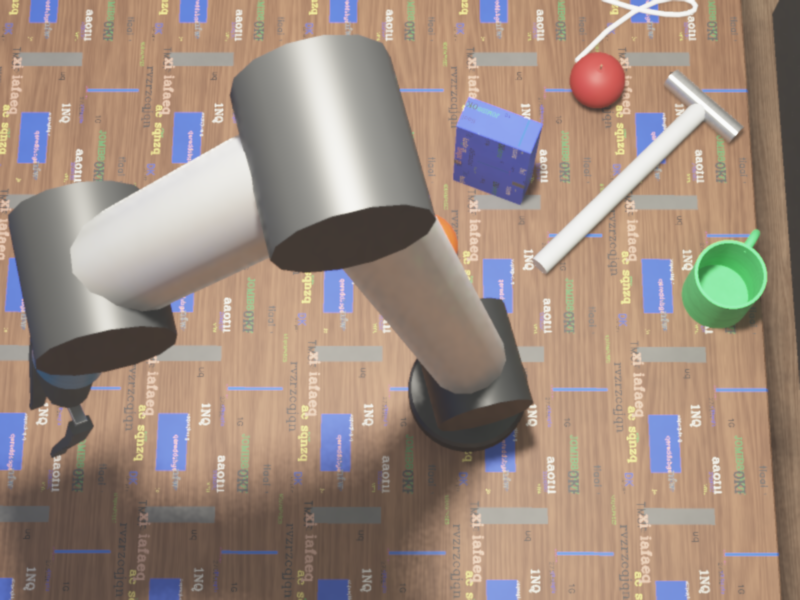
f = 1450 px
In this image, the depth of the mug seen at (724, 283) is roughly 1.75 m.
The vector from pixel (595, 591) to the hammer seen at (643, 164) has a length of 0.52 m.
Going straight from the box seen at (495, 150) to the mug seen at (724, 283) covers 0.33 m.
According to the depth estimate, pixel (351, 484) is 1.69 m from the camera.
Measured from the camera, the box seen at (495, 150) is 1.66 m away.
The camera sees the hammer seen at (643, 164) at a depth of 1.77 m.
